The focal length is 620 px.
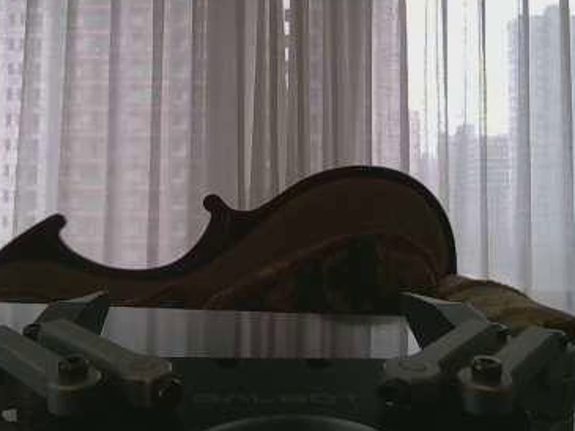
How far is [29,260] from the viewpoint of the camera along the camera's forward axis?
2.01 metres

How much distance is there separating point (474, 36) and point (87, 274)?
1.85 m

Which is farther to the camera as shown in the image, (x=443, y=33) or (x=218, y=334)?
(x=443, y=33)

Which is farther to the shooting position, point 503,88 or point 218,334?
point 503,88

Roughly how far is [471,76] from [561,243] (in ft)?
2.56

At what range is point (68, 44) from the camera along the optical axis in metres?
2.57

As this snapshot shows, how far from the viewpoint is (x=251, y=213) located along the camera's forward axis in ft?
6.77

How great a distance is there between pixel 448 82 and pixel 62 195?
5.645 ft

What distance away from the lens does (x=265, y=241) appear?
2014mm

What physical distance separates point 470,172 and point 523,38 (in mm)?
611

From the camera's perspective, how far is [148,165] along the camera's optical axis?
8.529 ft

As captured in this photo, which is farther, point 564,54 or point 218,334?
point 564,54

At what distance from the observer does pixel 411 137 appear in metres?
2.64

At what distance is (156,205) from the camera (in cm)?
260.5

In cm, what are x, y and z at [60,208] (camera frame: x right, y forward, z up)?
(-97.6, 258.3, 2.9)

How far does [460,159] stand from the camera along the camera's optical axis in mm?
2647

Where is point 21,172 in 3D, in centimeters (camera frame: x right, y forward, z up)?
(-115.9, 258.2, 18.6)

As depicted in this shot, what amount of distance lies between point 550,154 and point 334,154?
34.92 inches

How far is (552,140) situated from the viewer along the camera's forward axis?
8.669 feet

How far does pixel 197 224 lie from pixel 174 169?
0.844 feet

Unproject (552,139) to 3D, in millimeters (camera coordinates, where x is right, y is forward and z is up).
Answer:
(1093, 2642, 322)
